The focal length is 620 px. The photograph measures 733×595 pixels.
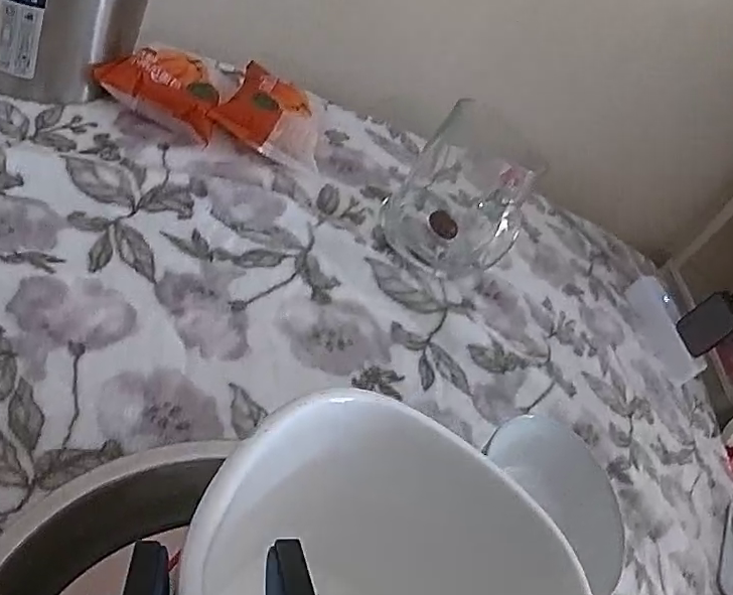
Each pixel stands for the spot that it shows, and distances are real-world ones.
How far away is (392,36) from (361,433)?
49.3cm

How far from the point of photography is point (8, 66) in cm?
36.5

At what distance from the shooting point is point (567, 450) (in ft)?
1.158

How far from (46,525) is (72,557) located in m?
0.014

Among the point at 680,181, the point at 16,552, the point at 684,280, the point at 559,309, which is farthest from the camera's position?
the point at 684,280

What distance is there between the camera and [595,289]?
1.970 feet

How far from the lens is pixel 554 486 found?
1.149 ft

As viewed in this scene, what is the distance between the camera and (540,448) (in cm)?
34.9

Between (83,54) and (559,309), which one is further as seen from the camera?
(559,309)

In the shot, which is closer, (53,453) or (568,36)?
(53,453)

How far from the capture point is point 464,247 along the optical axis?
1.443 ft

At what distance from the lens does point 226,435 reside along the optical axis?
29.5cm

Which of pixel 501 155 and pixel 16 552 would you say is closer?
pixel 16 552

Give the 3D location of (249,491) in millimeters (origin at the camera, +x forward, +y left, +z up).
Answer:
(127, 25, -42)

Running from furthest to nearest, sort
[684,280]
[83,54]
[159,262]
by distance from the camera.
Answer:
[684,280] > [83,54] > [159,262]

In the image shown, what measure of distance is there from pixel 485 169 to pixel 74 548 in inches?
13.26

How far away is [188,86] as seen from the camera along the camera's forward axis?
0.418 metres

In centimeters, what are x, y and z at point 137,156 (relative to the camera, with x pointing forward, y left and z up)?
(39.5, 15.1, 10.0)

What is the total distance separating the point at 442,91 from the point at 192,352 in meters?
0.411

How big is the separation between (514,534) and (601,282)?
51.2 cm

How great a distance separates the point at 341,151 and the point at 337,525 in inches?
15.99

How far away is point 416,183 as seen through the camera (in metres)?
0.439

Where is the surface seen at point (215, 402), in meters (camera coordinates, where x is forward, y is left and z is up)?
(0.304, 0.076, -0.053)
